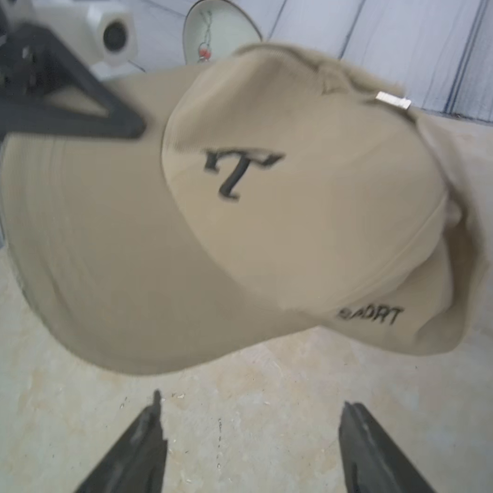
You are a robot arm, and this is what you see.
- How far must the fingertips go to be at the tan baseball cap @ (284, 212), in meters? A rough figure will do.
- About 0.08 m from the tan baseball cap @ (284, 212).
